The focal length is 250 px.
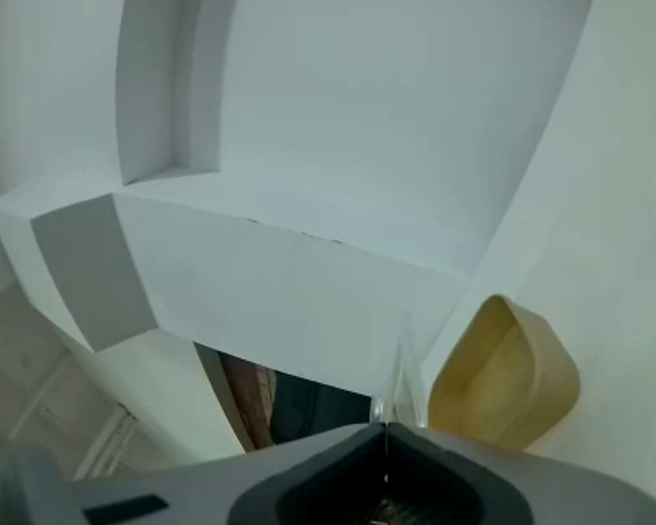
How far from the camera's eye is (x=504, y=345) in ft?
0.631

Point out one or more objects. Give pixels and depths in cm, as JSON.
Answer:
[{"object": "container", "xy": [506, 376], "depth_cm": 17.4}]

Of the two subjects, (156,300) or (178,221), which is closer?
(178,221)

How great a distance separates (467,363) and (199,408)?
54.06 inches

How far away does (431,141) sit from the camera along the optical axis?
428 millimetres

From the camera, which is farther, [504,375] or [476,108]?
[476,108]

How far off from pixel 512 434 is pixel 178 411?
68.57 inches

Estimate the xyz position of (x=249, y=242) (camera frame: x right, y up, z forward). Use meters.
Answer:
(-0.133, 0.035, 0.433)

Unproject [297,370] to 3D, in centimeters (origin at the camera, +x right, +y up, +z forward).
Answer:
(-8.3, -26.4, 59.2)

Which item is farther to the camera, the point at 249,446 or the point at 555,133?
the point at 249,446

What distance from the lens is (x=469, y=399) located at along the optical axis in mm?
217

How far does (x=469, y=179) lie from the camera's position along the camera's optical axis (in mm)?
432

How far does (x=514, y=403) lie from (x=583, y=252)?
0.140 meters

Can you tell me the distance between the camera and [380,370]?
507mm

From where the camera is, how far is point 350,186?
51.9 cm

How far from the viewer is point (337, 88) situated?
43.8 centimetres

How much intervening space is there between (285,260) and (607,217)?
416 mm

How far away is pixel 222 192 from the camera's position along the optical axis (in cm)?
49.0
